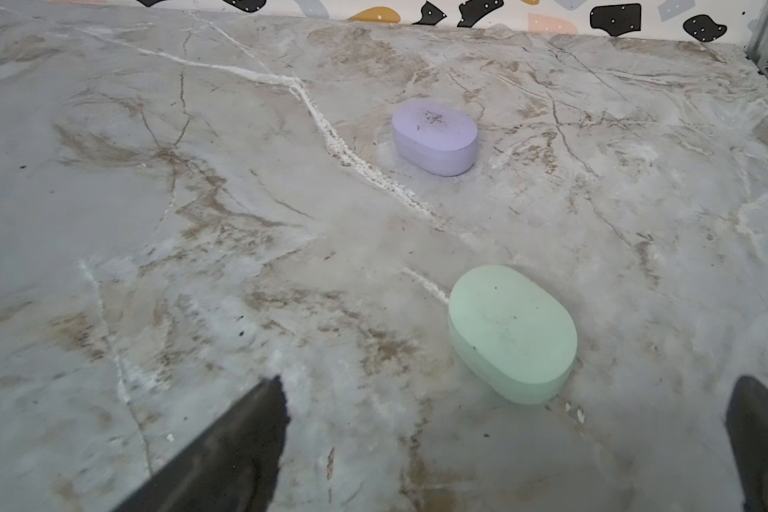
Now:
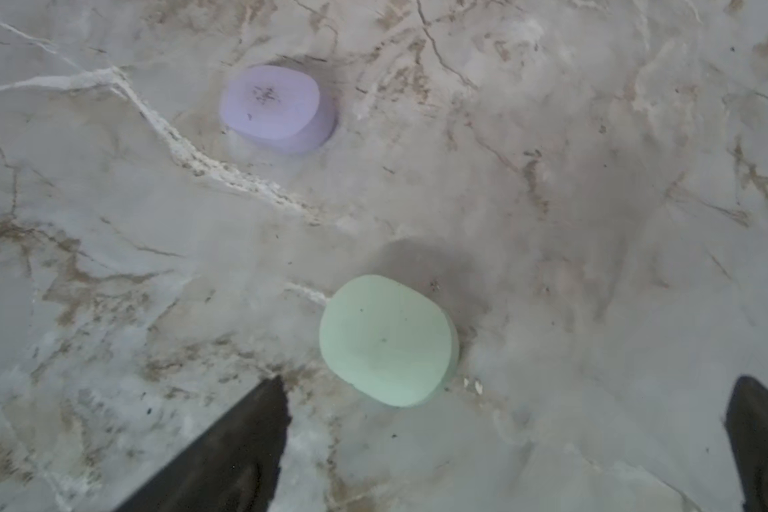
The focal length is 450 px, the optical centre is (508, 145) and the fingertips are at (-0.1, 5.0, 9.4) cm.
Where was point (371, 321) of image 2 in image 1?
[505, 299]
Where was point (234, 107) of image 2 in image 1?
[405, 119]
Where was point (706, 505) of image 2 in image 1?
out of view
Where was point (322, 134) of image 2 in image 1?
[464, 166]
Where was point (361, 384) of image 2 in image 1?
[486, 349]
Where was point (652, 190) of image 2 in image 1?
[757, 296]
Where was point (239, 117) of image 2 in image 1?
[409, 126]
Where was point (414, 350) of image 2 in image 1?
[542, 338]
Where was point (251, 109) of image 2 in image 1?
[420, 124]
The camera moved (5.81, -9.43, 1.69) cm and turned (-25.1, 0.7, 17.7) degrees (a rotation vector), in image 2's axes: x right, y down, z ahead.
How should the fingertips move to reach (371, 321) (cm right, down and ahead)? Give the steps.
Match in image 1: (505, 299)
Lens distortion: small
Without the rotation = (505, 299) rotated by (25.1, -0.7, -17.7) degrees = (515, 94)
Parallax in y = 94 - 321 = -227 px
Pixels from centre = 94 - 145 = -51 px
Depth = (focal length · move down - pixels from centre · move ahead) / parallax = (450 · (-9.43) - (-51) · 1.69) / (-227) = (-4243.5 - (-86.19)) / (-227) = -4157.31 / (-227) = 18.3 cm
Right of the camera ≈ -5.6 cm
Down from the camera ≈ 6.7 cm
From the fingertips = (right, down, depth) - fingertips = (-5.6, 6.7, 18.3) - (-0.1, 5.0, 9.4) = (-5.5, 1.7, 8.9) cm
Is that point where the fingertips would close? no
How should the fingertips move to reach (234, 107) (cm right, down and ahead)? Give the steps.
Match in image 1: (405, 119)
Lens distortion: small
Without the rotation = (405, 119) rotated by (25.1, -0.7, -17.7) degrees = (351, -55)
Parallax in y = -55 - 107 = -162 px
Pixels from centre = -55 - 145 = -200 px
Depth = (focal length · move down - pixels from centre · move ahead) / parallax = (450 · (-9.43) - (-200) · 1.69) / (-162) = (-4243.5 - (-338)) / (-162) = -3905.5 / (-162) = 24.1 cm
Right of the camera = (x - centre x) · depth / focal length = (234 - 508) · 24.1 / 450 = -14.7 cm
Down from the camera = (y - centre y) · depth / focal length = (107 - 145) · 24.1 / 450 = -2.0 cm
From the fingertips = (right, down, depth) - fingertips = (-14.7, -2.0, 24.1) - (-0.1, 5.0, 9.4) = (-14.6, -7.0, 14.7) cm
Is that point where the fingertips would close? no
